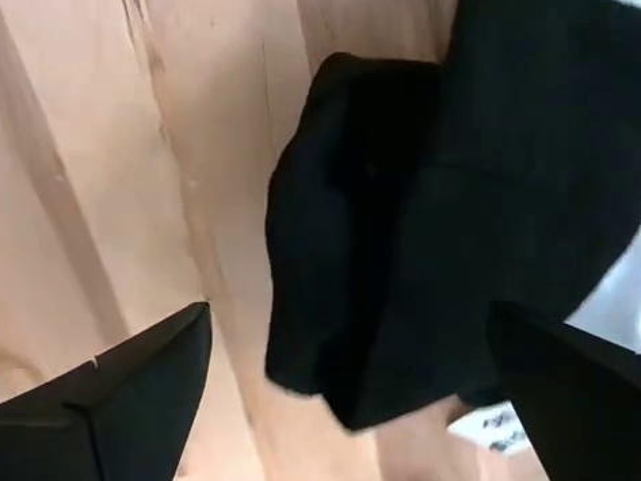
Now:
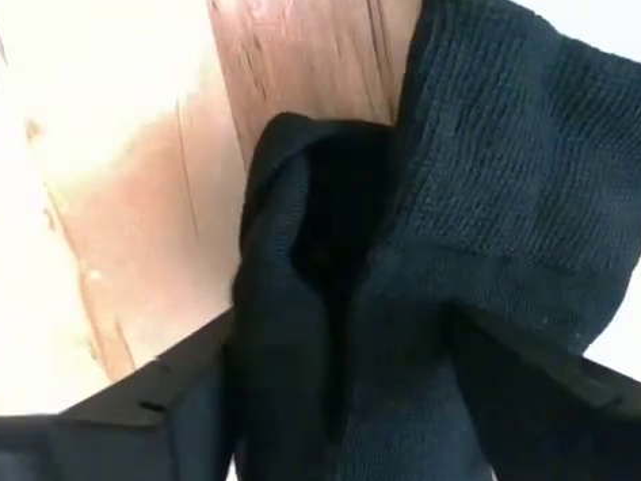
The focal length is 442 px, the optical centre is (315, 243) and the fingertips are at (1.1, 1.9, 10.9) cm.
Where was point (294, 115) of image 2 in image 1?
[346, 55]
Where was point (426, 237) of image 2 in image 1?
[469, 161]
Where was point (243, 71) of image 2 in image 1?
[316, 16]
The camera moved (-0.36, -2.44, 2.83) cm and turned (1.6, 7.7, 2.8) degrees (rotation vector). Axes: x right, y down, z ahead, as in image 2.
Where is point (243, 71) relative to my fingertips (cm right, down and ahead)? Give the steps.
Same point in image 1: (316, 16)
Lens distortion: small
With the camera's turn undone = (316, 16) rotated by (-1.6, -7.7, -2.8) degrees = (246, 31)
Shift in y = 31 - 71 = -40 px
Pixels from centre = 31 - 243 = -212 px
Depth = (focal length * move down - pixels from centre * move ahead) / shift = (442 * (-2.44) - (-212) * 2.83) / (-40) = (-1078.48 - (-599.96)) / (-40) = -478.52 / (-40) = 12.0 cm
Right of the camera = (x - centre x) * depth / focal length = (243 - 315) * 12.0 / 442 = -2.0 cm
Down from the camera = (y - centre y) * depth / focal length = (71 - 243) * 12.0 / 442 = -4.7 cm
From the fingertips = (right, down, depth) - fingertips = (-2.0, -4.7, 12.0) - (1.1, 1.9, 10.9) = (-3.1, -6.6, 1.1) cm
Between the fingers? no
